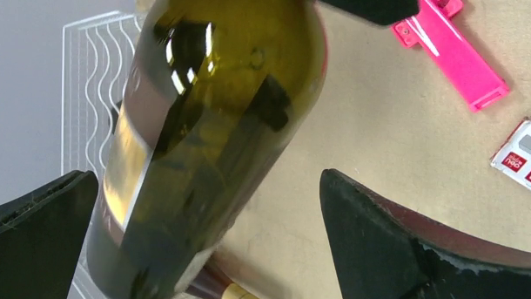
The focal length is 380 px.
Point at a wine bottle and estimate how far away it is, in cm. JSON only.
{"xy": [226, 77], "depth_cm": 12.5}
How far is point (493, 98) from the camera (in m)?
0.247
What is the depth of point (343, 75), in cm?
35.2
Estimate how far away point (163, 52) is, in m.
0.129
